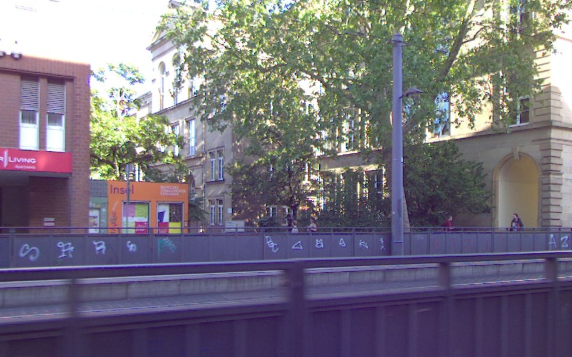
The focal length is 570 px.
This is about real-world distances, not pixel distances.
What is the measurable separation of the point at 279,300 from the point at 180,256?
3.98 meters

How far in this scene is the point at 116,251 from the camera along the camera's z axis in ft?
40.1

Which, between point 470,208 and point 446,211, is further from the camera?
point 446,211

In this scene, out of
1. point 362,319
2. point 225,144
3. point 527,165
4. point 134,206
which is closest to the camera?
point 362,319

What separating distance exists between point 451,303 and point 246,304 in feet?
11.3

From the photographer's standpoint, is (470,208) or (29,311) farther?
(470,208)

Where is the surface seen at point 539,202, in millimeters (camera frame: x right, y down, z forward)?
(13288, 1244, 29890)

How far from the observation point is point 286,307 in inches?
357

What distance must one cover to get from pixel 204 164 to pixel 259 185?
31.0ft

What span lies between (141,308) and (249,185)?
94.5 feet

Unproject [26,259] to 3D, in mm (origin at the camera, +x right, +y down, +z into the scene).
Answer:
(-5216, 1577, 11290)

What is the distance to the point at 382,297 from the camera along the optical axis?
10319mm

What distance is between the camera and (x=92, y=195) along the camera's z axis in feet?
79.0

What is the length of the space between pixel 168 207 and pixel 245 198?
52.3ft

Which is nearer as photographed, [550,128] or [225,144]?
[550,128]

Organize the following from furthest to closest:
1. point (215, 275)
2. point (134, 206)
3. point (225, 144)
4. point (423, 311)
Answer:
point (225, 144) → point (134, 206) → point (215, 275) → point (423, 311)

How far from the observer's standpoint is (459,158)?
3262 cm

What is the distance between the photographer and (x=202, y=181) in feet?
147

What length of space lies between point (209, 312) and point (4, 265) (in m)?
5.06

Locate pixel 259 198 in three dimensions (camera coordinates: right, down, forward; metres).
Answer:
(-2.00, 1.48, 42.38)

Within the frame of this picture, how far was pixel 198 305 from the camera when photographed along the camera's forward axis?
30.1ft

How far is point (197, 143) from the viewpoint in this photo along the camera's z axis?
45432mm

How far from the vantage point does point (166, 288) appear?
412 inches
